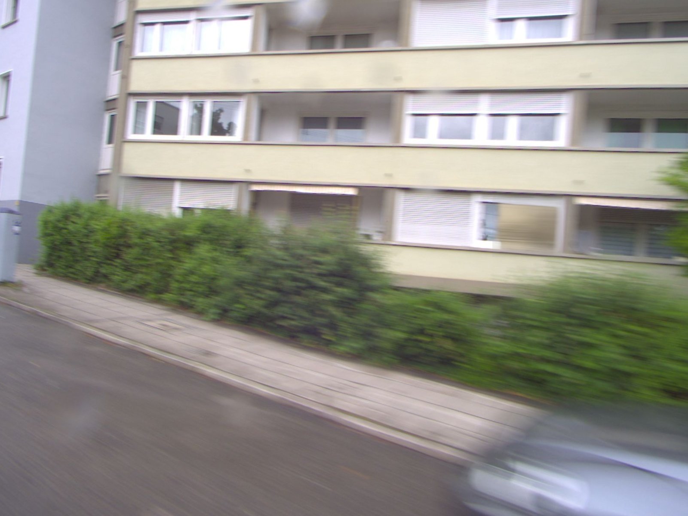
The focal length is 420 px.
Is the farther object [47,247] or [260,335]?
[47,247]

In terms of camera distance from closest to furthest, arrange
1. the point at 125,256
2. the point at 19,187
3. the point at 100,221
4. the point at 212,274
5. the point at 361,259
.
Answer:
the point at 361,259 → the point at 212,274 → the point at 125,256 → the point at 100,221 → the point at 19,187

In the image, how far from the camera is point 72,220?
454 inches

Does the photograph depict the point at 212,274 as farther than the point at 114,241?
No

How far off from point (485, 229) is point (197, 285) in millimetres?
8051

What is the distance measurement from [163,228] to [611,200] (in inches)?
448

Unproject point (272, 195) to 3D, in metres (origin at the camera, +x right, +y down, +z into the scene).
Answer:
(-2.48, -2.08, 14.64)

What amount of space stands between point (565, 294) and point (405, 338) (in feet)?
7.45

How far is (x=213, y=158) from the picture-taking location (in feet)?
44.6

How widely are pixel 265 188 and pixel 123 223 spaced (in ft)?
14.1

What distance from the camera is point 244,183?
13318mm

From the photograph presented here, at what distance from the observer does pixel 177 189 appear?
13844mm

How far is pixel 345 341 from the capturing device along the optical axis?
23.6 ft

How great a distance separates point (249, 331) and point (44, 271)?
8.28 m

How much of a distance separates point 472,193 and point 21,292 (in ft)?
37.7

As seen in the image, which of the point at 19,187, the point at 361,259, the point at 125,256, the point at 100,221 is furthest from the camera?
the point at 19,187

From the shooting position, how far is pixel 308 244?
7730 millimetres

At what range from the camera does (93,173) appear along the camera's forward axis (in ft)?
51.7

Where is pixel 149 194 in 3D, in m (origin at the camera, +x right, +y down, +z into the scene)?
(-6.54, -2.07, 14.03)

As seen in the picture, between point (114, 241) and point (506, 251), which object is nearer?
point (114, 241)

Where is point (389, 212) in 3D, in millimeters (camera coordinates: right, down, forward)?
(1314, -1270, 12437)

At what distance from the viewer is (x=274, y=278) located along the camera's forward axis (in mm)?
7917

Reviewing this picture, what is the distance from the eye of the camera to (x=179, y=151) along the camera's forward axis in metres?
13.8
